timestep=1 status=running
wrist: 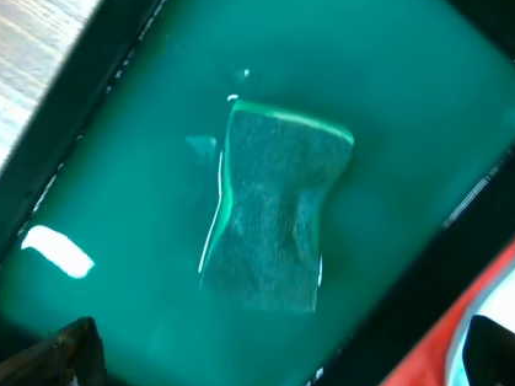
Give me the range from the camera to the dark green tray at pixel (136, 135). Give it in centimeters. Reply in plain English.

Relative to the camera, the dark green tray at pixel (136, 135) sits at a depth of 19.2 centimeters.

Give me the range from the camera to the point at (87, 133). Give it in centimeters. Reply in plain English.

The distance from the camera to the point at (87, 133) comes out to 19.2 centimeters.

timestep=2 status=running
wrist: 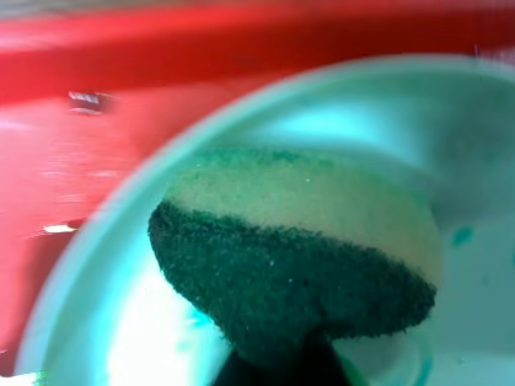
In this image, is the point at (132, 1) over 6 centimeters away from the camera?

yes

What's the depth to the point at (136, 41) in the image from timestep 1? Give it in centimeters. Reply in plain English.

Measured from the camera, the point at (136, 41) in the image from timestep 1 is 18.1 centimeters away.

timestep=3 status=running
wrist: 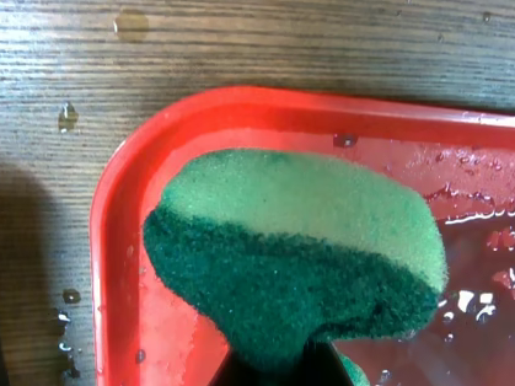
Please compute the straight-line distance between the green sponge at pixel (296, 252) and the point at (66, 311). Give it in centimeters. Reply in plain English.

The distance separating the green sponge at pixel (296, 252) and the point at (66, 311) is roughly 11.9 centimeters.

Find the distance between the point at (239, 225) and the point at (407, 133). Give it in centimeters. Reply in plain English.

The vector from the point at (239, 225) to the point at (407, 133) has a length of 9.8 centimeters.

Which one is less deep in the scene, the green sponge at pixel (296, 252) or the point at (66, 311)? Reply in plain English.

Measured from the camera, the closer of the green sponge at pixel (296, 252) and the point at (66, 311) is the green sponge at pixel (296, 252).

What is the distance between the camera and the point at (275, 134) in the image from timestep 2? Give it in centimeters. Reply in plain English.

Relative to the camera, the point at (275, 134) in the image from timestep 2 sits at a depth of 10.2 centimeters.

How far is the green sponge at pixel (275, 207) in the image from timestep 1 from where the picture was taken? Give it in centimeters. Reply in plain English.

As far as I can tell, the green sponge at pixel (275, 207) in the image from timestep 1 is 17.6 centimeters from the camera.

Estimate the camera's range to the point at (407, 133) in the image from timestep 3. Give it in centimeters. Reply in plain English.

The camera is separated from the point at (407, 133) in the image from timestep 3 by 14.3 centimeters.

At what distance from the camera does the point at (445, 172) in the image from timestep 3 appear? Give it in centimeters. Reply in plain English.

Relative to the camera, the point at (445, 172) in the image from timestep 3 sits at a depth of 15.7 centimeters.

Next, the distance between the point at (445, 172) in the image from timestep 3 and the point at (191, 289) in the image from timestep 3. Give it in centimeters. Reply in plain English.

Measured point to point, the point at (445, 172) in the image from timestep 3 and the point at (191, 289) in the image from timestep 3 are 12.4 centimeters apart.

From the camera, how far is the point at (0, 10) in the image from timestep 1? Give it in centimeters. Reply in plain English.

Along the camera's viewing axis, the point at (0, 10) in the image from timestep 1 is 18.3 centimeters out.

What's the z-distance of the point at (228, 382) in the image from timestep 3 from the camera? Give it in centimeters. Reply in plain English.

The distance between the lens and the point at (228, 382) in the image from timestep 3 is 6.4 centimeters.

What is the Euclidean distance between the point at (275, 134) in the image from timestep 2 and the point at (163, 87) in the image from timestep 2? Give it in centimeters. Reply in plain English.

The distance from the point at (275, 134) in the image from timestep 2 to the point at (163, 87) in the image from timestep 2 is 3.0 centimeters.

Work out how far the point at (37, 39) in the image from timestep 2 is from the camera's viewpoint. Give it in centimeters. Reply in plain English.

The point at (37, 39) in the image from timestep 2 lies at roughly 8.3 centimeters from the camera.

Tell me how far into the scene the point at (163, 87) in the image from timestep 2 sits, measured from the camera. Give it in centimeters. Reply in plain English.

The z-distance from the camera to the point at (163, 87) in the image from timestep 2 is 10.0 centimeters.

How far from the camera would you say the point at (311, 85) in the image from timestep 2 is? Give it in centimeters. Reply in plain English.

The distance from the camera to the point at (311, 85) in the image from timestep 2 comes out to 10.1 centimeters.

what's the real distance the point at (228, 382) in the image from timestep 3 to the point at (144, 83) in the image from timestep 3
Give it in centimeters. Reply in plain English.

Between the point at (228, 382) in the image from timestep 3 and the point at (144, 83) in the image from timestep 3, the distance is 9.7 centimeters.

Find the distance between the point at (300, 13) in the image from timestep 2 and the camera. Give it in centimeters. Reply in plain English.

The point at (300, 13) in the image from timestep 2 lies at roughly 9.8 centimeters from the camera.

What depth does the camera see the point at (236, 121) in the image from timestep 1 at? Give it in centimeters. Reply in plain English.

The point at (236, 121) in the image from timestep 1 has a depth from the camera of 16.9 centimeters.

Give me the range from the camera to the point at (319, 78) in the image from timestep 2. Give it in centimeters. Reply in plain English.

From the lens, the point at (319, 78) in the image from timestep 2 is about 10.2 centimeters away.

